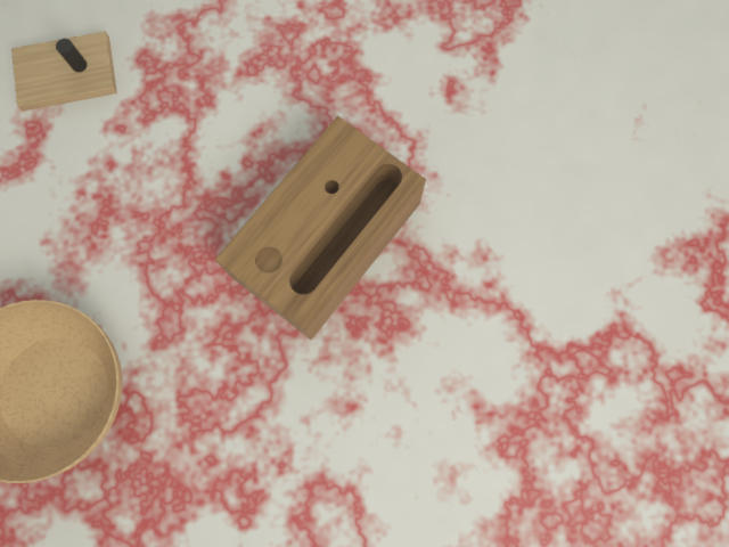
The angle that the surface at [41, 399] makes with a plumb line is 90 degrees.
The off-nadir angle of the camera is 13 degrees.
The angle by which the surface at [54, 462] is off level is 54 degrees.
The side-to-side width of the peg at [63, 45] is 0.5 in.
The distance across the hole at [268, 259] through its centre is 0.8 in.
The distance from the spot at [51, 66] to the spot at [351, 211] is 11.6 in.
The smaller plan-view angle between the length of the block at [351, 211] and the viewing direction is 38 degrees.
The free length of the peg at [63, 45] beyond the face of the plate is 1.2 in.
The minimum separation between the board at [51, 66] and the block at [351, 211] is 7.2 in.
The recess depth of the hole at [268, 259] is 0.2 in.
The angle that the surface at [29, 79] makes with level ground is 0 degrees.
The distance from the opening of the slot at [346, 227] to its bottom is 1.3 in.
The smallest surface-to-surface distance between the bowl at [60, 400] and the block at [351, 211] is 3.8 in.
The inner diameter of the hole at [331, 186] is 0.4 in.
